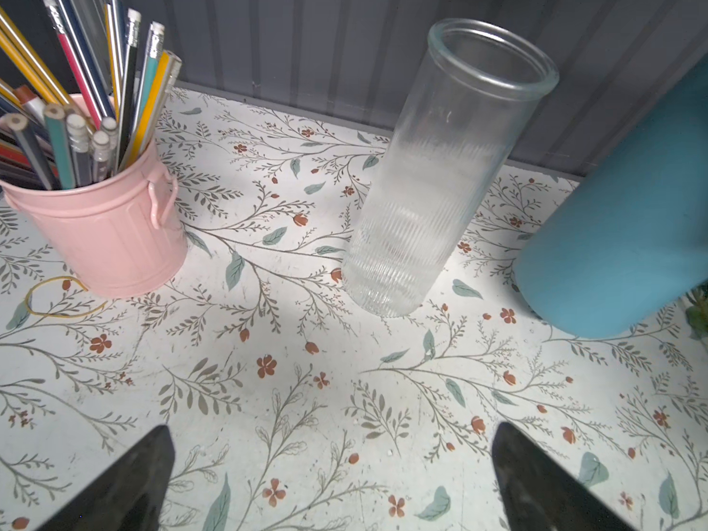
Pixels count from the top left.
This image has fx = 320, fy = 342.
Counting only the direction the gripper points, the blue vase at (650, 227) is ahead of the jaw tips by 12.7 cm.
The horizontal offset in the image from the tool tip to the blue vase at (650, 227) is 20.5 cm right.
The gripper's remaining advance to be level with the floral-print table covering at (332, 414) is 10.7 cm.
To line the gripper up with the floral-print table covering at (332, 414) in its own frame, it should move 0.3 cm right and 12.1 cm down.
